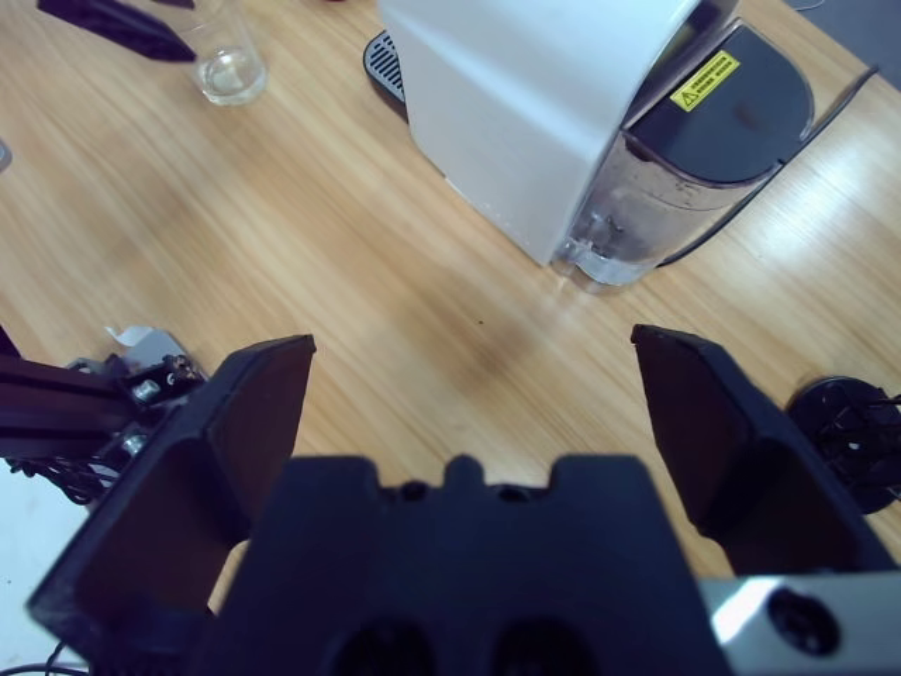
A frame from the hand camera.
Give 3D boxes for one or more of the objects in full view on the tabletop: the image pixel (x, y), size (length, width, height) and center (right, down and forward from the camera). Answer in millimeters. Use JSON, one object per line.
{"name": "clear glass cup", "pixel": [638, 211], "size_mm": [74, 19, 162], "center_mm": [118, -65, 287]}

